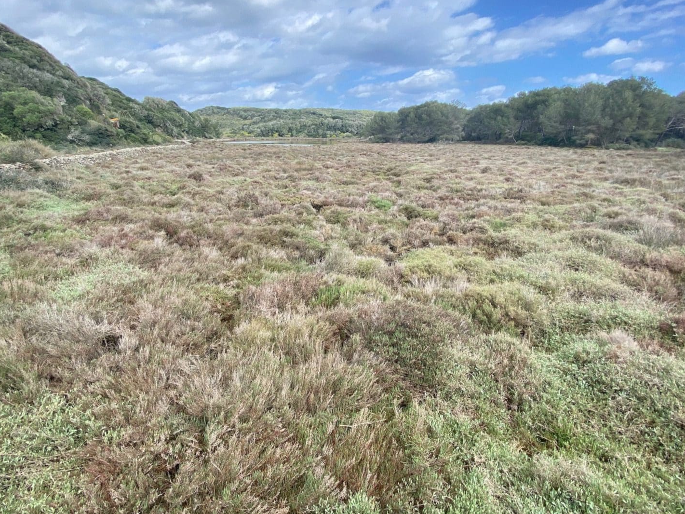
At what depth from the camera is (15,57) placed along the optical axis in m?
28.6

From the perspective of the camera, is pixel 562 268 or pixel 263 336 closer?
pixel 263 336

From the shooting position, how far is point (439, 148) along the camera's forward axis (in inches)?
1755

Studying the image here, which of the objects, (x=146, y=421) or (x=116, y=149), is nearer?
(x=146, y=421)

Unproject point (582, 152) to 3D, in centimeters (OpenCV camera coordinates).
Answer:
(2645, -1179, 3745)

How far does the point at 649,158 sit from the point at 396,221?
31.2 metres

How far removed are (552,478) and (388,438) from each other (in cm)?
113

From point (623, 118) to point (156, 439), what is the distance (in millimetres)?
58736

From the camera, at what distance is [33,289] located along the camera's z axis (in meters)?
4.28

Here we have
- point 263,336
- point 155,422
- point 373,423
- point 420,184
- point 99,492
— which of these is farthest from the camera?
point 420,184

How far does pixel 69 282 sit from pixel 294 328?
3559 mm

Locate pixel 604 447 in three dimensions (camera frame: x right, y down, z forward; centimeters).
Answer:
(204, 148, 279)

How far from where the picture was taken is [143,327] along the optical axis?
11.8 ft

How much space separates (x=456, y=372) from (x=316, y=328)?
157cm

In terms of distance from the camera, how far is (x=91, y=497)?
6.19ft

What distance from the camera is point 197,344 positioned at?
3583 mm

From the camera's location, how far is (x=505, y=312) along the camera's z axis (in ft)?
15.3

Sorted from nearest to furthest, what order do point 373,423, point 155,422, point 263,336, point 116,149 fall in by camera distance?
1. point 155,422
2. point 373,423
3. point 263,336
4. point 116,149

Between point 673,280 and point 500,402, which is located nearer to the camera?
point 500,402

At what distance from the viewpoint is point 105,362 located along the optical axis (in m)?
2.96

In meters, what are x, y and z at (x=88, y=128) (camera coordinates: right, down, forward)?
(-22.46, -11.36, 26.64)

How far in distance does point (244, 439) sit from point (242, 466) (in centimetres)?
17

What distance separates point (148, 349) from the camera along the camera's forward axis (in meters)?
3.13
